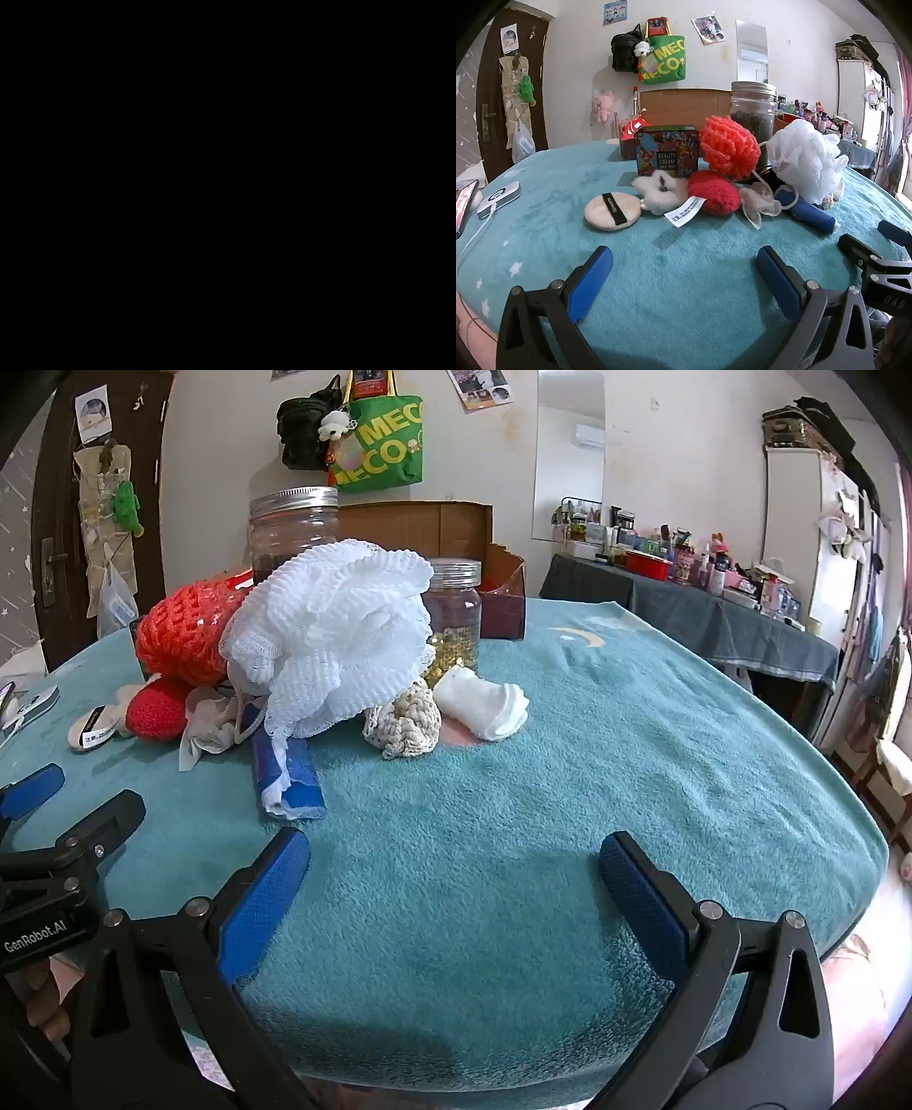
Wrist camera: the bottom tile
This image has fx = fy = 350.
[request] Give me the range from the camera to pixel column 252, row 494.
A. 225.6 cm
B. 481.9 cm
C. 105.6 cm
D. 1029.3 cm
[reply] C.
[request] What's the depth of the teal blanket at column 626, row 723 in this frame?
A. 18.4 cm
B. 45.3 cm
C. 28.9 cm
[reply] A.
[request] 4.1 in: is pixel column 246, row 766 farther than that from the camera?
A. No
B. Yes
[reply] B.
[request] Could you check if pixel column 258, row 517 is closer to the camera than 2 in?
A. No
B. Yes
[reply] A.
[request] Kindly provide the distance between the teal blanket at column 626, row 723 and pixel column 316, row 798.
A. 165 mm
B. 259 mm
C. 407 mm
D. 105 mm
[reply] A.
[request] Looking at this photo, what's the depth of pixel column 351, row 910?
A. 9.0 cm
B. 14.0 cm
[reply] A.
